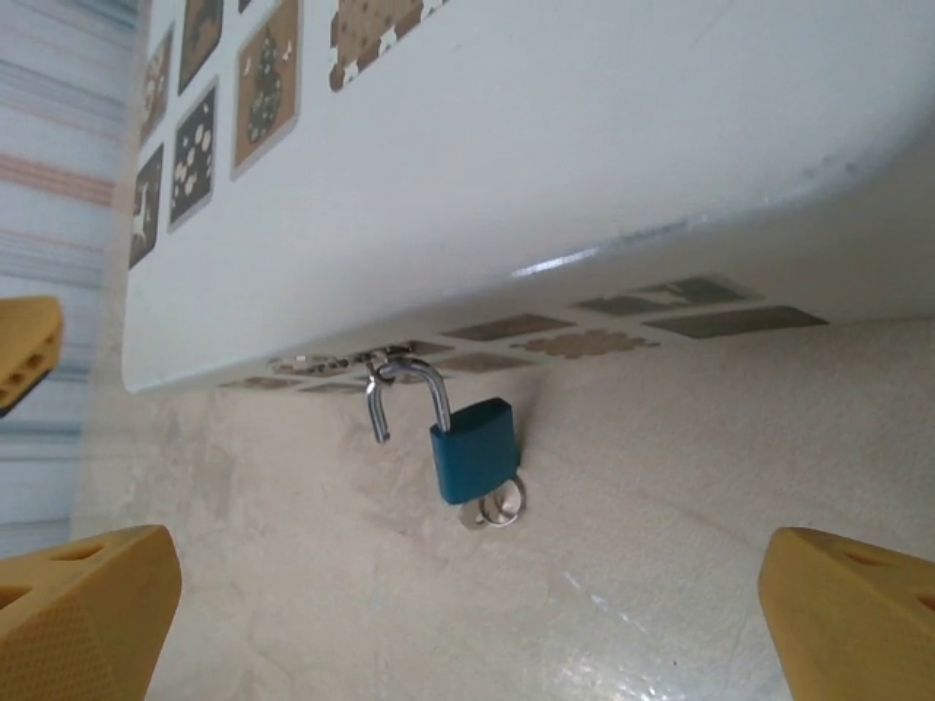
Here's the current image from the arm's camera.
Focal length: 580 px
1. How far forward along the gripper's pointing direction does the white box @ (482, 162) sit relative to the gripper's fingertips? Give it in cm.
1.6 centimetres.
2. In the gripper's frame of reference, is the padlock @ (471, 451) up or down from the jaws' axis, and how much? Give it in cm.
Down by 2.6 centimetres.
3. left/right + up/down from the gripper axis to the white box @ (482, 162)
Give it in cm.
Right by 0.2 centimetres; up by 5.9 centimetres.
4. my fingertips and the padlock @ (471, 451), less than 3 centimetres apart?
No.
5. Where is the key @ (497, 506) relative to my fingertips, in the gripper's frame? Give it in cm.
Right by 0.9 centimetres; down by 5.4 centimetres; forward by 7.1 centimetres.
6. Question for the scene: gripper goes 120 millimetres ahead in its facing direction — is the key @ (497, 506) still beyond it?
No.
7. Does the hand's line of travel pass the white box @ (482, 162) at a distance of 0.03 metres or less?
No.
